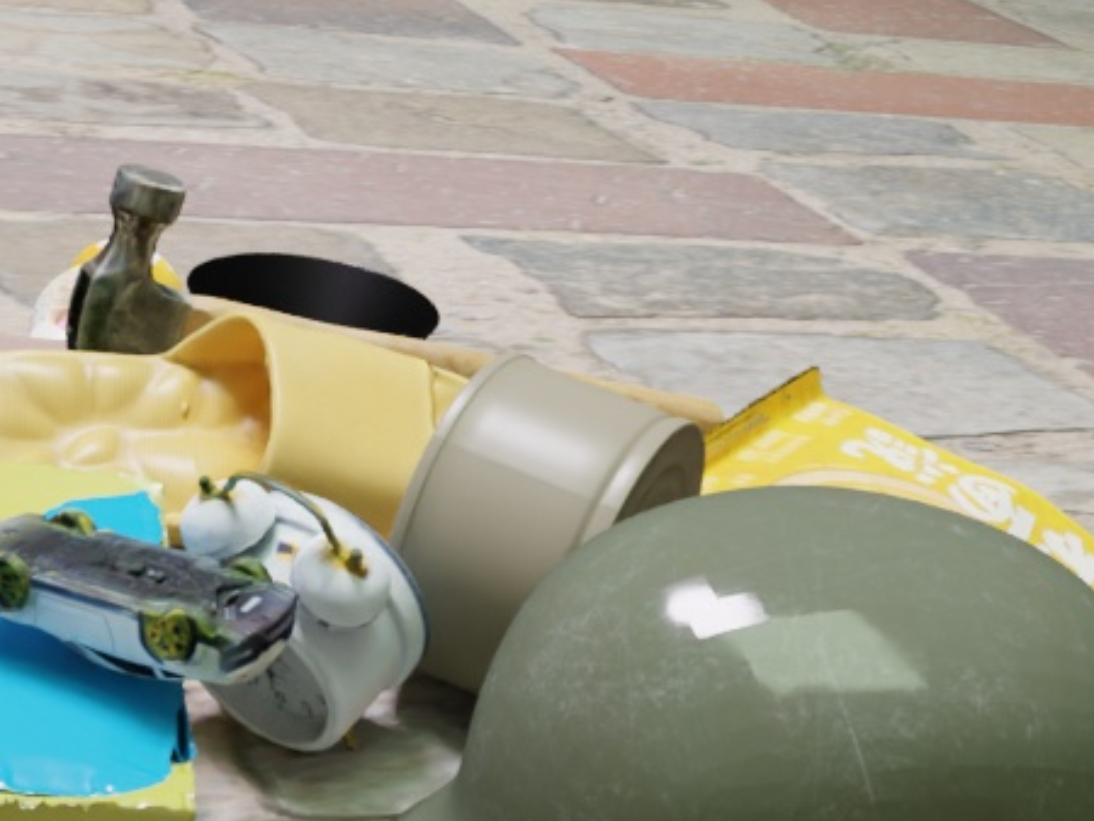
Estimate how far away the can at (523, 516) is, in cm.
83.0
